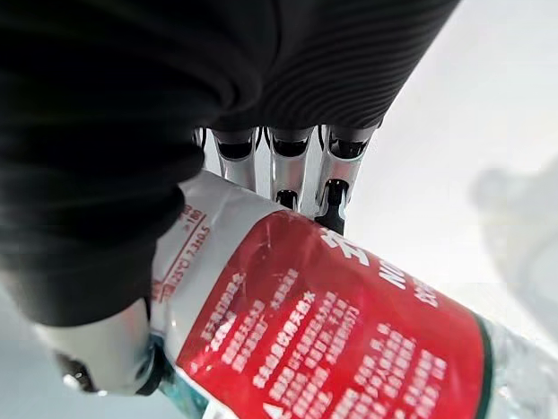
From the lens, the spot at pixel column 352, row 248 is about 0.096 metres away.
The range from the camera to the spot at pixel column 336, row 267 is 0.086 metres.
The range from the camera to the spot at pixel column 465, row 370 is 0.071 metres.
